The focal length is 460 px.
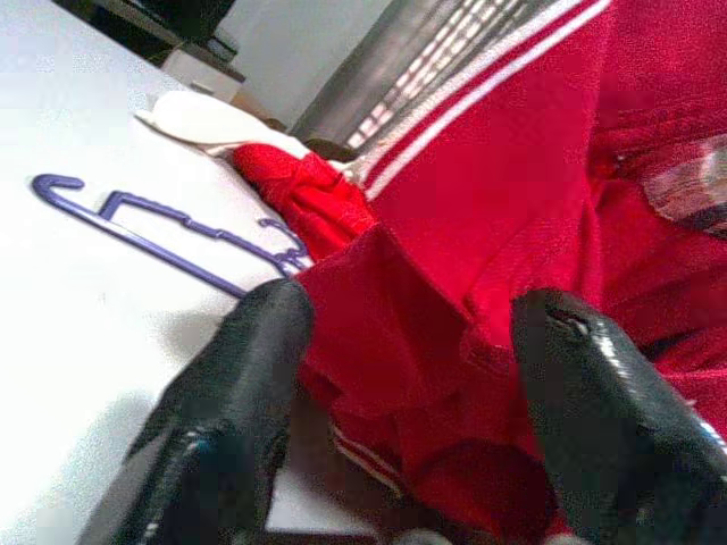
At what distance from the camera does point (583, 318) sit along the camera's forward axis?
0.077 meters

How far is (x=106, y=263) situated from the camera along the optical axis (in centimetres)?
22.6

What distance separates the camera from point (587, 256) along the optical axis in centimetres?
14.4

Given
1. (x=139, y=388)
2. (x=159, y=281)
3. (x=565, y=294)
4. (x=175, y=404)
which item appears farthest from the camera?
(x=159, y=281)

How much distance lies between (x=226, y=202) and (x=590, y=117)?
13.78 inches

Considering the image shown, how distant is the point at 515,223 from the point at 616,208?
0.216 feet

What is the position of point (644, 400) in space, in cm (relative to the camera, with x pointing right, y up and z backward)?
(3.9, -1.8, -6.3)

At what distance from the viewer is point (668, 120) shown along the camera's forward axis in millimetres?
152

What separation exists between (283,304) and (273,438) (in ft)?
0.092

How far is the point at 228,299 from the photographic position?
0.934 feet

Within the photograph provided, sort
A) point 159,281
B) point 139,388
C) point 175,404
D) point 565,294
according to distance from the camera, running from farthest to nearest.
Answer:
point 159,281, point 139,388, point 565,294, point 175,404

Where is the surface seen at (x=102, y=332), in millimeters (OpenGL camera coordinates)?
(-109, -25, -188)

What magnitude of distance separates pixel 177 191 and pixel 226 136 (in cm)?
17.4

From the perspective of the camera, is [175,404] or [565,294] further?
[565,294]

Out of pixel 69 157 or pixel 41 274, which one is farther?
pixel 69 157

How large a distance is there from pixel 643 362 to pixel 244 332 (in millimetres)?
63

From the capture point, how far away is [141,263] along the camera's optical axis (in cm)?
24.9

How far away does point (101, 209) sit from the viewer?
26.1 centimetres

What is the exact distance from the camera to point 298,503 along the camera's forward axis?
0.187m

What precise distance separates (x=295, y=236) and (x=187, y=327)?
24.4cm

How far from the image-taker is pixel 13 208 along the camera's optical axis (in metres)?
0.213

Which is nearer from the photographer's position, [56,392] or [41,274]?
[56,392]

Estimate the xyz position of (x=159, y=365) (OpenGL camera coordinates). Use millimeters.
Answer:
(-89, -40, -197)
